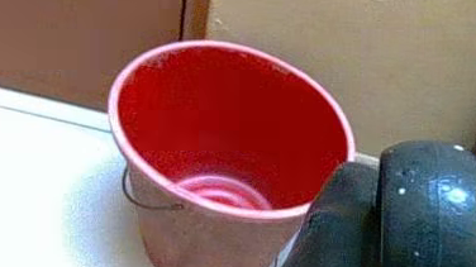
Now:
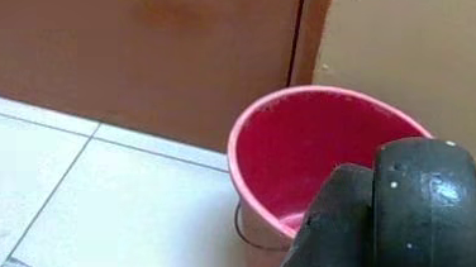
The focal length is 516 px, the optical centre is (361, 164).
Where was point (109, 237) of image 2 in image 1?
out of view
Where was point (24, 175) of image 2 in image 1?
out of view
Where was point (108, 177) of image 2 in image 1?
out of view
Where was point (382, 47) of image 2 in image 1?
[277, 2]
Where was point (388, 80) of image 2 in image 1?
[284, 37]
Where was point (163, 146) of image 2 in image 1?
[41, 105]
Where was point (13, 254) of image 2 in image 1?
out of view
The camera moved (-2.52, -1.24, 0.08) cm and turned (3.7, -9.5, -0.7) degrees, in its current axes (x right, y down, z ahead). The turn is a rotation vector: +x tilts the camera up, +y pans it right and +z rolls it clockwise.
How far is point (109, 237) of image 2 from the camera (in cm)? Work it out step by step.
Match in image 1: out of view, so can't triangulate
Estimated depth ≈ 85.2 cm
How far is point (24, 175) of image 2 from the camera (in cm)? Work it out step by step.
Match in image 1: out of view, so can't triangulate
Estimated depth ≈ 88.9 cm
